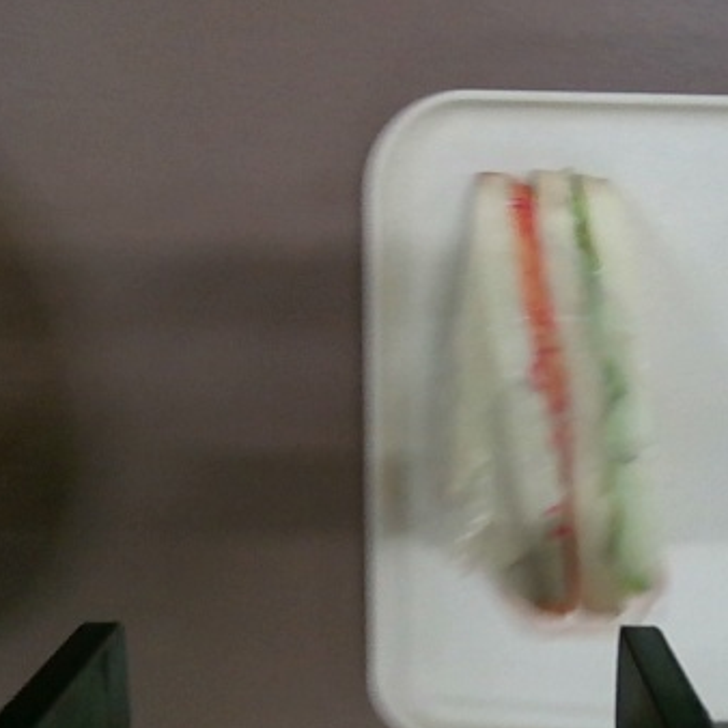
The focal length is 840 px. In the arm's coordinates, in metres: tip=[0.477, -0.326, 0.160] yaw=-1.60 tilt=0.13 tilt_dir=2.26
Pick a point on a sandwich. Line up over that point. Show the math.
Sandwich: at (554, 412)
Where the gripper would land: (449, 398)
Gap right in the image ≈ 0.037 m
Gap up in the image ≈ 0.016 m
Image right, in the arm's axes = (cos(yaw), sin(yaw)) = (cos(-1.60), sin(-1.60)) = (-0.029, -1.000)
Image up, in the arm's axes = (-sin(yaw), cos(yaw)) = (1.000, -0.029)
Move = gap right * image right + gap up * image up = 0.037 * (-0.029, -1.000) + 0.016 * (1.000, -0.029) = (0.015, -0.037) m
Goal = tip + move = (0.477, -0.326) + (0.015, -0.037) = (0.492, -0.363) m
Length of the move = sqrt(0.015^2 + (-0.037)^2) = 0.040 m
Already lined up (within 0.02 m)? 0.040 >= 0.02, so no
